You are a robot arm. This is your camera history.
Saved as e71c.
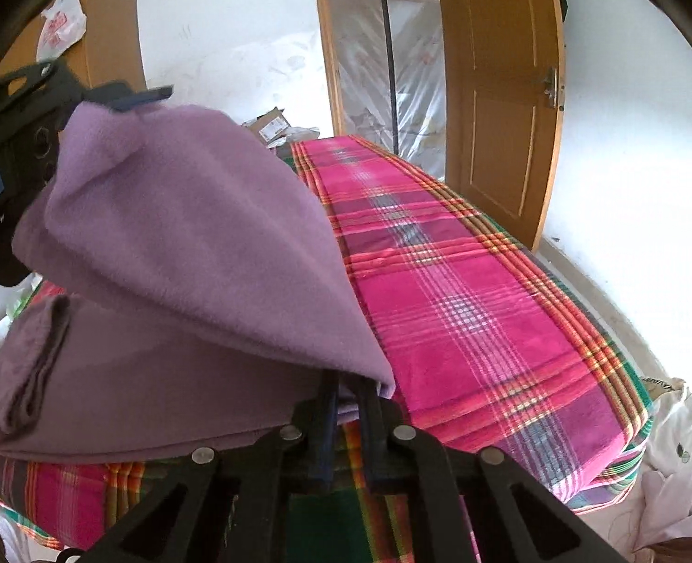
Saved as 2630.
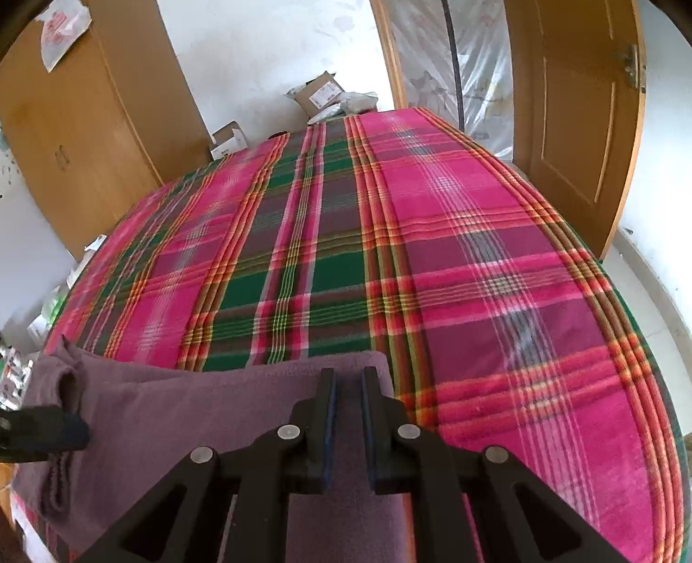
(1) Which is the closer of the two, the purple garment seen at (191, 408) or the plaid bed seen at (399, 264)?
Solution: the purple garment
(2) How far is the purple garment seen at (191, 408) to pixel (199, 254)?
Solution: 7.1 inches
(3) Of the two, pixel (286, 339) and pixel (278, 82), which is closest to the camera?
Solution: pixel (286, 339)
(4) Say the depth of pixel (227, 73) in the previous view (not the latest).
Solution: 42.6 inches
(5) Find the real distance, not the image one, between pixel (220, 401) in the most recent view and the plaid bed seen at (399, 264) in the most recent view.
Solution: 5.7 inches
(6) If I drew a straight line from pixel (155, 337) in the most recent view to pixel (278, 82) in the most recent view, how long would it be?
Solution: 53.8 inches
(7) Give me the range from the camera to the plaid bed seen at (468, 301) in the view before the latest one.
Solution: 6.6 inches
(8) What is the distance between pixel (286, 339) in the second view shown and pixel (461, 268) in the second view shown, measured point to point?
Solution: 4.7 inches
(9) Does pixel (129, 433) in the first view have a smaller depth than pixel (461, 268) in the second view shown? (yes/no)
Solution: yes
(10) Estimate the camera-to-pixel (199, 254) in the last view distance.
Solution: 10.8 inches
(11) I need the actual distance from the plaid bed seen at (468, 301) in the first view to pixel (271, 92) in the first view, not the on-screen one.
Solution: 59.5 inches
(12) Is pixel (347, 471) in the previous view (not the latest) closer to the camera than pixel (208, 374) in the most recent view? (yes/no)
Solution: yes
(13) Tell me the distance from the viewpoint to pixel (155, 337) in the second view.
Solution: 8.0 inches
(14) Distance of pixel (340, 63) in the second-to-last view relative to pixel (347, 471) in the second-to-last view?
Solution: 74.9 inches
